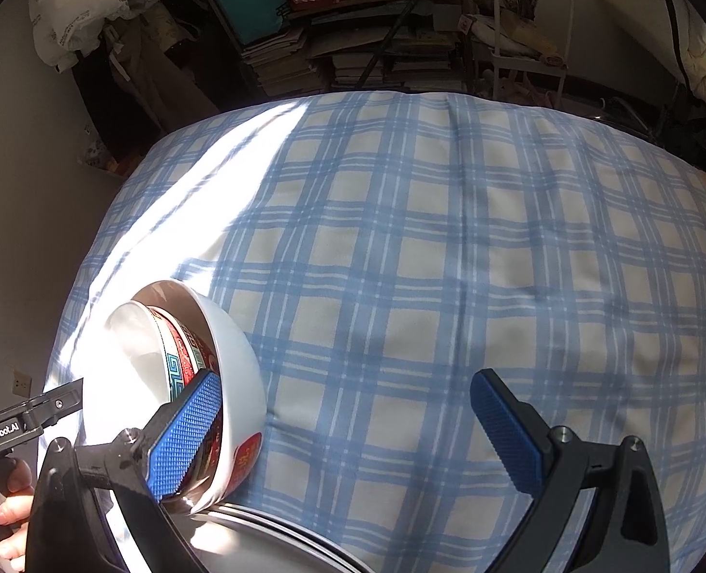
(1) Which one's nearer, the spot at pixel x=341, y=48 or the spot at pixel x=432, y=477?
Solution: the spot at pixel x=432, y=477
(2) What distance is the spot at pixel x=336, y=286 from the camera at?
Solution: about 18 cm
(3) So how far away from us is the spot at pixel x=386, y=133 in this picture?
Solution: about 23 cm
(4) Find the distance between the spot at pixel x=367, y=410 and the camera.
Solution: about 15 cm
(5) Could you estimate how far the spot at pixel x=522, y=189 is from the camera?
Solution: about 19 cm
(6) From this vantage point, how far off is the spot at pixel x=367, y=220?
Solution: about 20 cm
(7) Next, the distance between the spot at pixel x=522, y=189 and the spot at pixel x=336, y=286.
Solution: about 15 cm
